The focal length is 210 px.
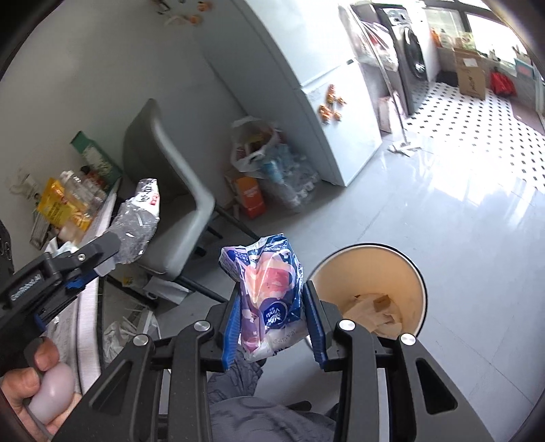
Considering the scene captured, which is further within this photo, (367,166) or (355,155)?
(367,166)

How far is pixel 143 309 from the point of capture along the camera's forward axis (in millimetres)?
1189

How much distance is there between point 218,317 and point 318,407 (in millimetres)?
760

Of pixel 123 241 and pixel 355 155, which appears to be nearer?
pixel 123 241

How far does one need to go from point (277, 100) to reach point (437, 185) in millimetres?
860

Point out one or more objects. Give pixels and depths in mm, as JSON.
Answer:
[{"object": "white fridge", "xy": [324, 101], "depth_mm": 717}, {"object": "grey chair", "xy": [170, 190], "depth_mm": 934}, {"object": "bin", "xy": [368, 268], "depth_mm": 426}]

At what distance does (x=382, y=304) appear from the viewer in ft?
1.619

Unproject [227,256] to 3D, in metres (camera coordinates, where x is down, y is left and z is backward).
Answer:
(0.014, 0.028, -0.127)

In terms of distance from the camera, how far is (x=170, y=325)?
1088 mm

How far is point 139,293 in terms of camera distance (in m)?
1.157

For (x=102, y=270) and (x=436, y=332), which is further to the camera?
(x=436, y=332)

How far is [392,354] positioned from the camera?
0.060 m

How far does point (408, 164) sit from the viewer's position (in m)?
0.920

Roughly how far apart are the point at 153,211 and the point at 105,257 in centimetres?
5.8

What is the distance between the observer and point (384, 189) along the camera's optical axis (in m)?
0.920

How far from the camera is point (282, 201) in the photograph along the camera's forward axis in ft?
3.679

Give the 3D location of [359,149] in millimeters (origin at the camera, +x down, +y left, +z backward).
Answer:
(-439, -456, -964)

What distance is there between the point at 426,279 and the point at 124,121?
1.531 meters
